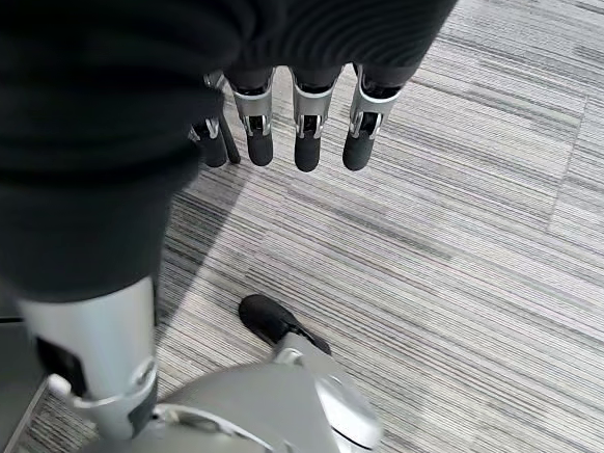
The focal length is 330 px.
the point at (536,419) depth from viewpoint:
538 millimeters
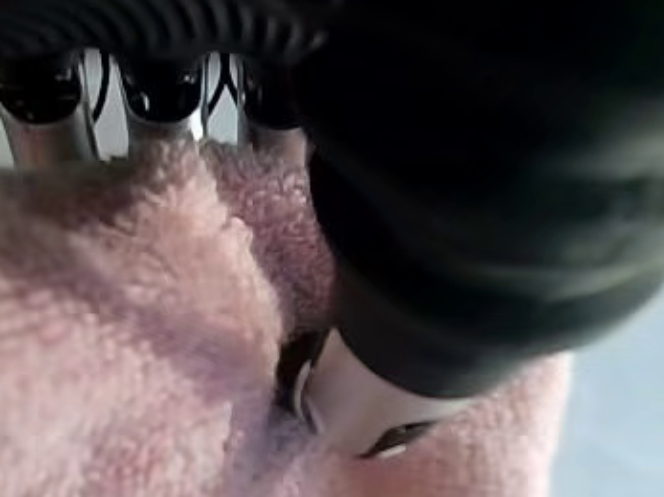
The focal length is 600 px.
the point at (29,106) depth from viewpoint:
120 millimeters
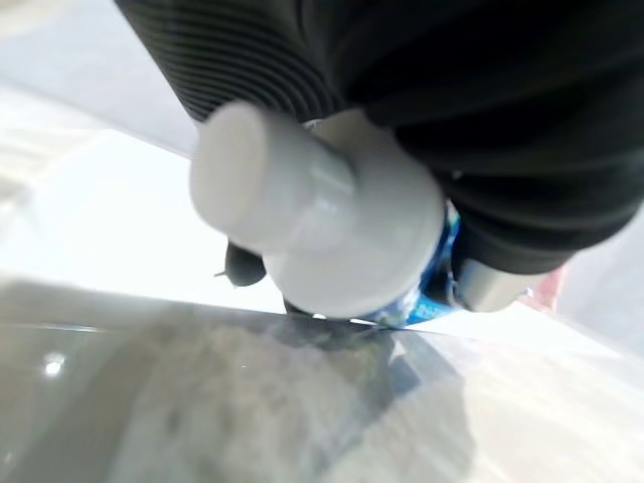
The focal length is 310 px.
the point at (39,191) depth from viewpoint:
180 millimeters
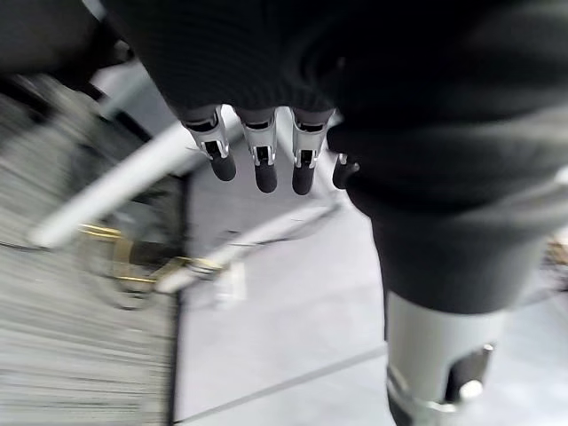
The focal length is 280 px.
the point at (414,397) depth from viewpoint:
92 millimeters
